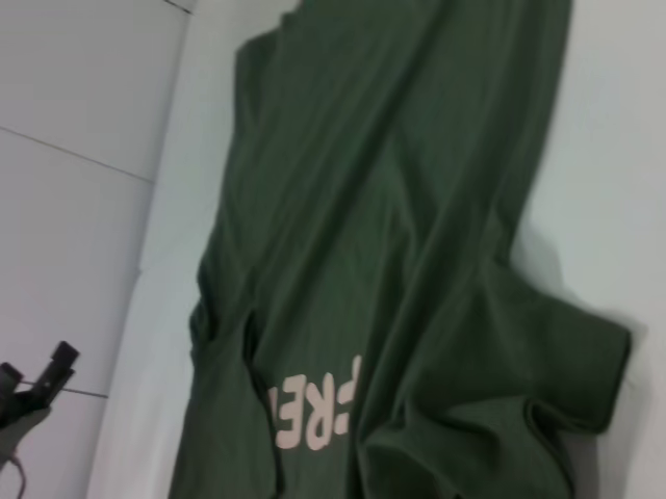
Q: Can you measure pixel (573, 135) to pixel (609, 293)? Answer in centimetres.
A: 9.0
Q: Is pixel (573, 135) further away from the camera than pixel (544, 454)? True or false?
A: true
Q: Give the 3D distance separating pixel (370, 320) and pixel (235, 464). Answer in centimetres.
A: 19.5
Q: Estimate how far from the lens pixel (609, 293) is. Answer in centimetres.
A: 28.4
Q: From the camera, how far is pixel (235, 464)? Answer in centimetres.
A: 51.8
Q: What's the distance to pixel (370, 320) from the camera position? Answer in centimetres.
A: 41.5
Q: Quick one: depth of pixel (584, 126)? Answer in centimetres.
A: 32.2
